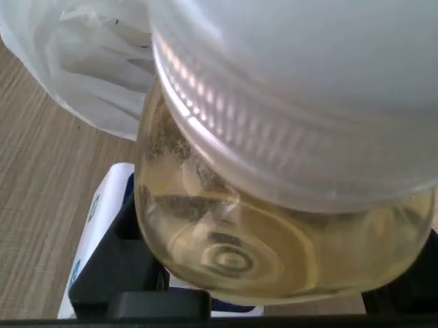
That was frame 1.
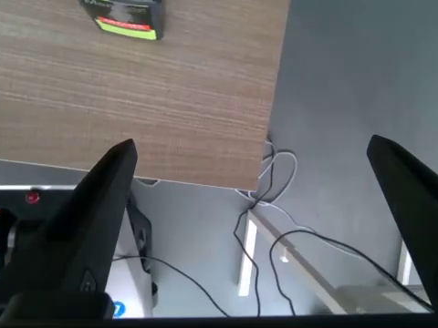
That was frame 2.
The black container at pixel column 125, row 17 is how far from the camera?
10.0 inches.
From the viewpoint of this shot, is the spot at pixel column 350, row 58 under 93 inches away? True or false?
True.
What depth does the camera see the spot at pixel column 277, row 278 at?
45.3 inches.
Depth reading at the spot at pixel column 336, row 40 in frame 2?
43.4 inches.
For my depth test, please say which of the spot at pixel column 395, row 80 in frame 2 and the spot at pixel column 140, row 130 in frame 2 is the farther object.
The spot at pixel column 395, row 80 in frame 2.
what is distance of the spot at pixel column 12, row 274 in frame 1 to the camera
7.0 inches.
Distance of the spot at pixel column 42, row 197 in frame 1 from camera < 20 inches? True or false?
True.
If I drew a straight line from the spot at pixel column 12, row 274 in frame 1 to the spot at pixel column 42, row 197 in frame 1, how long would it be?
2.1 inches.
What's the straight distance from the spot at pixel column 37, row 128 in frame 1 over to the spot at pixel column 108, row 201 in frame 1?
4.3 inches.
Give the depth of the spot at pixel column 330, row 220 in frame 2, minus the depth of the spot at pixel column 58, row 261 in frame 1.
38.3 inches.
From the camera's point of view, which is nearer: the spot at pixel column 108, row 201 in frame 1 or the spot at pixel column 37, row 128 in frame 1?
The spot at pixel column 108, row 201 in frame 1.
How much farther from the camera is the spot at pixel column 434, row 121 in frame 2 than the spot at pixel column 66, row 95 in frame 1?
38.1 inches.
